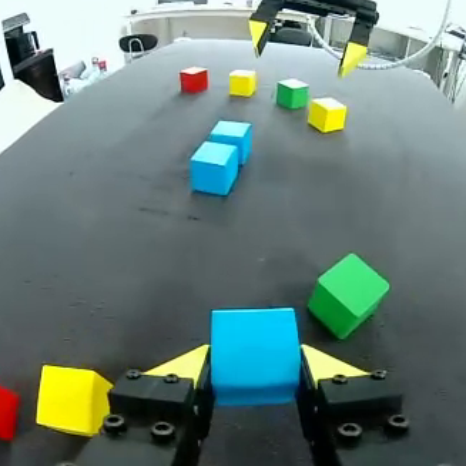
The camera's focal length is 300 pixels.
Am I right that the green cube at column 349, row 292 is wider than 87 mm? -> no
